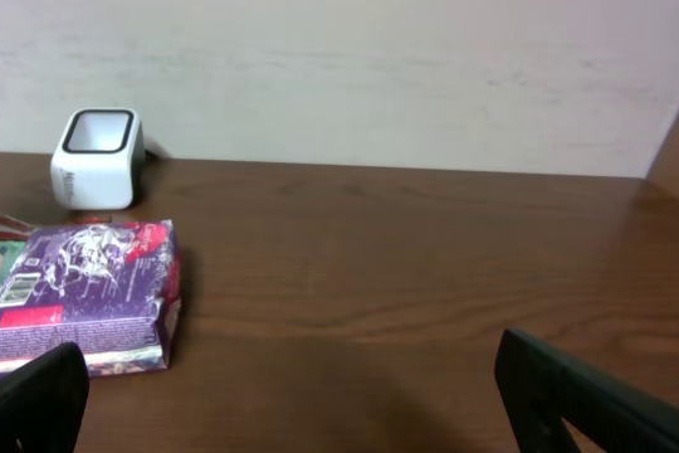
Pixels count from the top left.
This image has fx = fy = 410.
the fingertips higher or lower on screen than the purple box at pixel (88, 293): lower
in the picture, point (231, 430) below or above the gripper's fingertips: below
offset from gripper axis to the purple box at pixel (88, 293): left 129 mm, down 82 mm
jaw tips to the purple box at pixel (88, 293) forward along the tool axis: 153 mm
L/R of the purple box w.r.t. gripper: left
